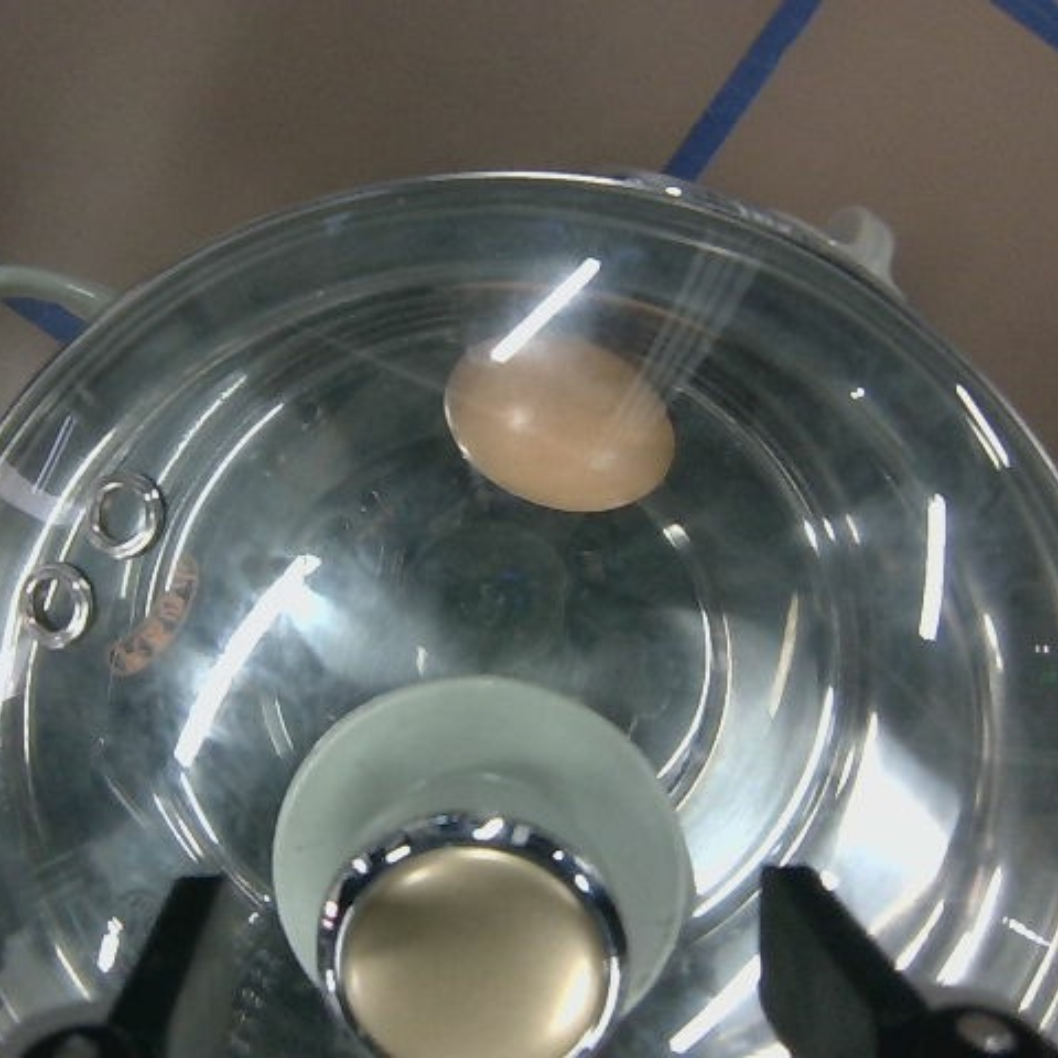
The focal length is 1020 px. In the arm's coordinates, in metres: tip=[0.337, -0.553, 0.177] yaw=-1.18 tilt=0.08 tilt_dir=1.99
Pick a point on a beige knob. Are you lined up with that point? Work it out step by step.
Beige knob: at (474, 957)
Going straight down, the gripper lands at: (490, 905)
Error right in the picture ≈ -0.002 m
Error up in the picture ≈ 0.004 m
Picture right, in the arm's axes = (cos(yaw), sin(yaw)) = (cos(-1.18), sin(-1.18)) = (0.381, -0.925)
Picture up, in the arm's axes = (-sin(yaw), cos(yaw)) = (0.925, 0.381)
Move = error right * picture right + error up * picture up = -0.002 * (0.381, -0.925) + 0.004 * (0.925, 0.381) = (0.003, 0.003) m
New position = tip + move = (0.337, -0.553) + (0.003, 0.003) = (0.340, -0.550) m
Length of the move = sqrt(0.003^2 + 0.003^2) = 0.004 m
Lined up (within 0.02 m)? 0.004 < 0.02, so yes
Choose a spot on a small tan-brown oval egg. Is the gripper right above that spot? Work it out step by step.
Small tan-brown oval egg: at (556, 419)
Going straight down, the gripper lands at: (490, 905)
Error right in the picture ≈ 0.014 m
Error up in the picture ≈ 0.076 m
Picture right, in the arm's axes = (cos(yaw), sin(yaw)) = (cos(-1.18), sin(-1.18)) = (0.381, -0.925)
Picture up, in the arm's axes = (-sin(yaw), cos(yaw)) = (0.925, 0.381)
Move = error right * picture right + error up * picture up = 0.014 * (0.381, -0.925) + 0.076 * (0.925, 0.381) = (0.076, 0.016) m
New position = tip + move = (0.337, -0.553) + (0.076, 0.016) = (0.413, -0.537) m
Length of the move = sqrt(0.076^2 + 0.016^2) = 0.078 m
Lined up (within 0.02 m)? 0.078 >= 0.02, so no
